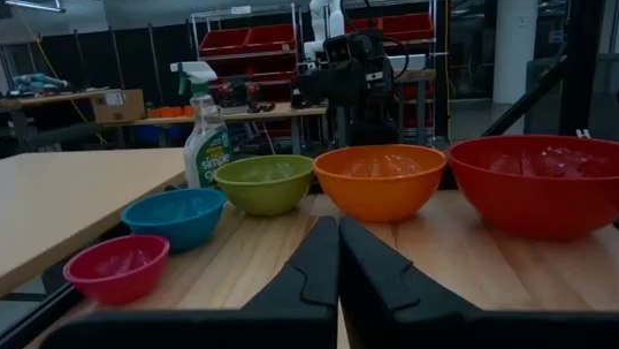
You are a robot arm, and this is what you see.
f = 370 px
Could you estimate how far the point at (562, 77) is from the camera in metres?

Seen from the camera, the point at (562, 77) lies at a depth of 0.636 m.

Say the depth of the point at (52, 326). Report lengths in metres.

From where the picture was taken, the point at (52, 326) is about 0.417 m away.

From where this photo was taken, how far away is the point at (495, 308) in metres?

The scene depth at the point at (495, 308) is 0.383 m.

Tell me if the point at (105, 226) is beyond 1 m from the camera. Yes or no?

no

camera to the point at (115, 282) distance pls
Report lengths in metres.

Along the camera's viewing axis, the point at (115, 282) is 0.418 m out.

